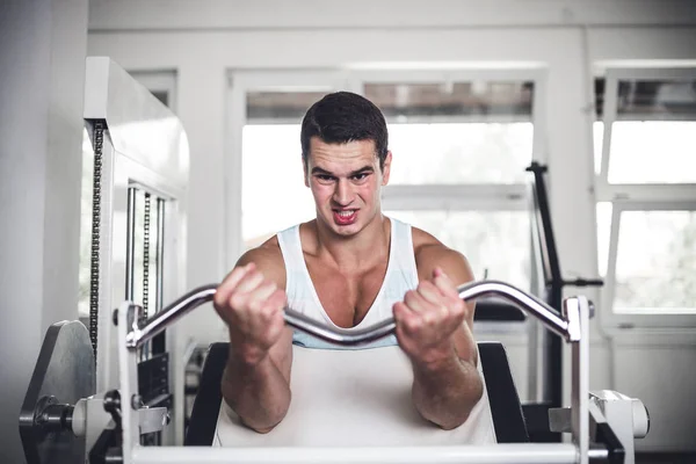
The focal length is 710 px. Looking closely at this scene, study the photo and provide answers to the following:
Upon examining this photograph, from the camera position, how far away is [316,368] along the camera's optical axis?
1490 millimetres

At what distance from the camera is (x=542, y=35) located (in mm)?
3770

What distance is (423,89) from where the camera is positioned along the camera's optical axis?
390 centimetres

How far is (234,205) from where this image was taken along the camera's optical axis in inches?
153

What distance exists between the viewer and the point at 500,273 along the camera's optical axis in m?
3.88

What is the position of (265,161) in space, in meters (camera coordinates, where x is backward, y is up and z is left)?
(-3.92, 0.39, 0.46)

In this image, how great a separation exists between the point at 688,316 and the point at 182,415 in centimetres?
274

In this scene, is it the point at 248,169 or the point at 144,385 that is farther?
the point at 248,169

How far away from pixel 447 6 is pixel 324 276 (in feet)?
8.26

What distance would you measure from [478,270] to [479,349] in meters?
2.17

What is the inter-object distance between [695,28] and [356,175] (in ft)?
10.0

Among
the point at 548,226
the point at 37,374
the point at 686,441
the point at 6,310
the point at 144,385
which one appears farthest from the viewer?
the point at 686,441

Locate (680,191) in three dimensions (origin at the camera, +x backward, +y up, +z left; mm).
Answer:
(-3828, 217, -1803)

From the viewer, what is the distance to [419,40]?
377cm

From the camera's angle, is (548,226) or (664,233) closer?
(548,226)

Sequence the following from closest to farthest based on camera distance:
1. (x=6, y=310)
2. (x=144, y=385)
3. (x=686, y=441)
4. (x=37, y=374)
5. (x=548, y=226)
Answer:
1. (x=37, y=374)
2. (x=6, y=310)
3. (x=144, y=385)
4. (x=548, y=226)
5. (x=686, y=441)

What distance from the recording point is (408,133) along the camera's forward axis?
389 centimetres

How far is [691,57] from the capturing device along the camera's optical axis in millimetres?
3805

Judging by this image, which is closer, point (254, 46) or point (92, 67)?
point (92, 67)

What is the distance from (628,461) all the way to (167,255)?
1.64 m

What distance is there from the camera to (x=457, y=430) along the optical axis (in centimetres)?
142

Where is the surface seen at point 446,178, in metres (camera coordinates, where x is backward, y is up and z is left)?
(-3.88, 0.30, -0.54)

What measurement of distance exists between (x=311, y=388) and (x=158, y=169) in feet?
3.32
